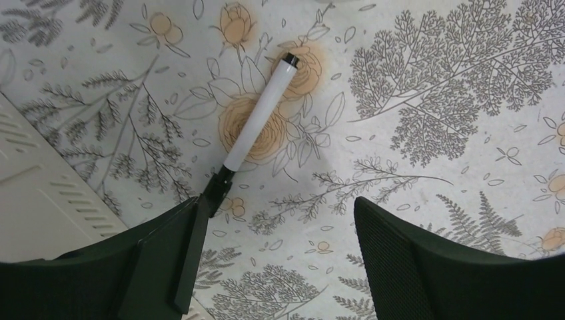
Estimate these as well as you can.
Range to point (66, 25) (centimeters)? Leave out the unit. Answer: 14.6
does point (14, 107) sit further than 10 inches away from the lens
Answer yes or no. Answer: No
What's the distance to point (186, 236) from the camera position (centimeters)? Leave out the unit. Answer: 11.4
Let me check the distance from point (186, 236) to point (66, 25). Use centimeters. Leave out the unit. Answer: 12.8
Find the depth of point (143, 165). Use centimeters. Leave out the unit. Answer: 17.3
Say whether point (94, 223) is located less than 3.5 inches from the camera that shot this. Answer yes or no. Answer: No
